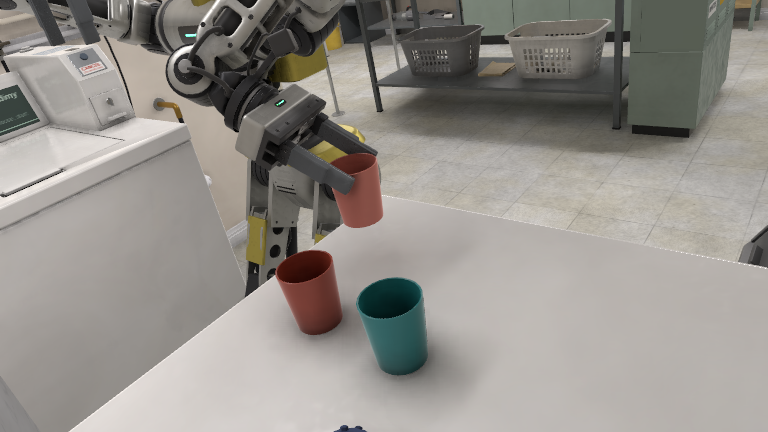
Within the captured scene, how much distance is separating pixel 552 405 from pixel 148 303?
1213mm

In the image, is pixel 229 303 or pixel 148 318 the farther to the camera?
pixel 229 303

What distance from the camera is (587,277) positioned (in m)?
0.566

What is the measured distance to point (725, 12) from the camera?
2861 mm

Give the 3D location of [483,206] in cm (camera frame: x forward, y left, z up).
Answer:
(259.7, -47.3, 4.5)

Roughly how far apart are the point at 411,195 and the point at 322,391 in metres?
2.360

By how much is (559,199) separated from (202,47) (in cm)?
217.5

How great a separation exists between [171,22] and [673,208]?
207.2 centimetres

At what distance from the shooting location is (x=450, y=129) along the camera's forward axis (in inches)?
139.34

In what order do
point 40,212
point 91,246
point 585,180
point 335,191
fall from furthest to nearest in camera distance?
point 585,180 > point 91,246 > point 40,212 > point 335,191

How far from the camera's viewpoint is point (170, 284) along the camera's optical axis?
56.58 inches

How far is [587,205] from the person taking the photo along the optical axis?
243.5 centimetres

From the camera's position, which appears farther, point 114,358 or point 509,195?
point 509,195

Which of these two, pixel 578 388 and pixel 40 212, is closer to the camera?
pixel 578 388

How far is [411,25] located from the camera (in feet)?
18.713

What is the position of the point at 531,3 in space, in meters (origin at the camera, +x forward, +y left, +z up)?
(4.777, -1.291, 1.860)

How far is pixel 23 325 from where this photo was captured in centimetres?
117.6

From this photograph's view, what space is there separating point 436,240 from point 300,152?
207 millimetres

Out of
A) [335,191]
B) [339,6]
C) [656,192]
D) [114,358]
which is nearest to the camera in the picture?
[335,191]

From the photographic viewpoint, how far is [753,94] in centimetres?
314.4

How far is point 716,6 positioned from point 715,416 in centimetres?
287.1

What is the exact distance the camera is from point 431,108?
3.968 meters

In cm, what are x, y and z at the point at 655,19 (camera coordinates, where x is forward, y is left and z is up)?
(262.9, -130.8, 94.7)
